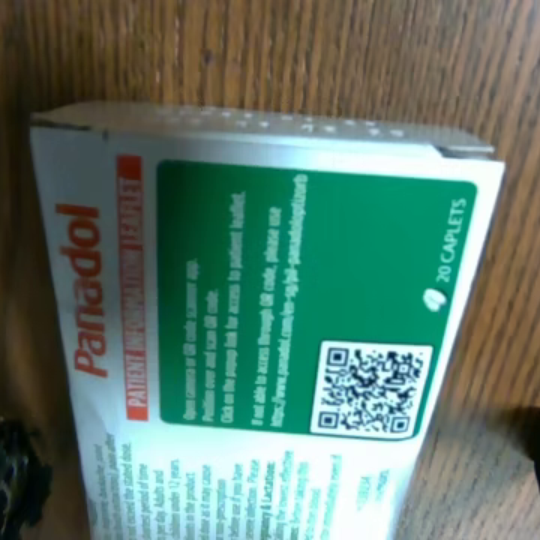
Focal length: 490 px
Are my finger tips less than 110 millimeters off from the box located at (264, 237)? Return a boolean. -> True
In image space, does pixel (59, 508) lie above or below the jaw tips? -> Below
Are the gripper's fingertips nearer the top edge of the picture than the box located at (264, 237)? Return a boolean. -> False
